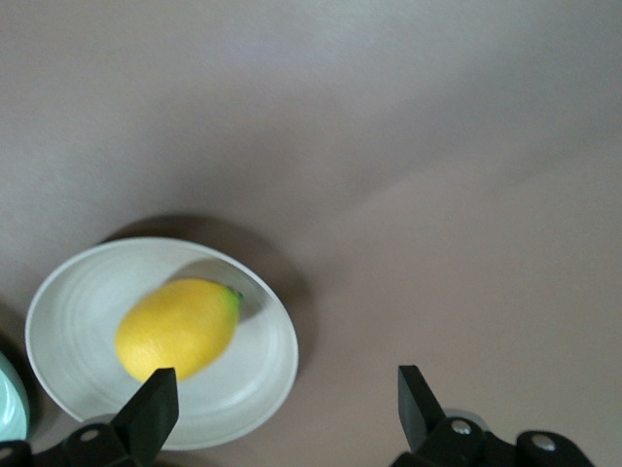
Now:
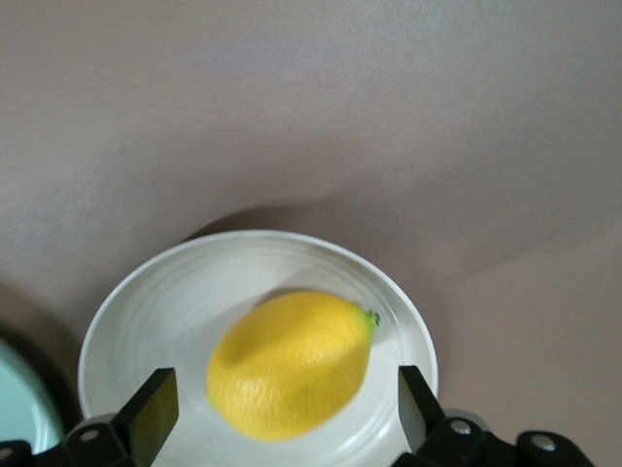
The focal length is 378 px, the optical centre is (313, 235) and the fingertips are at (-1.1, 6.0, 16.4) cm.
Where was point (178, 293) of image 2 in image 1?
[100, 282]
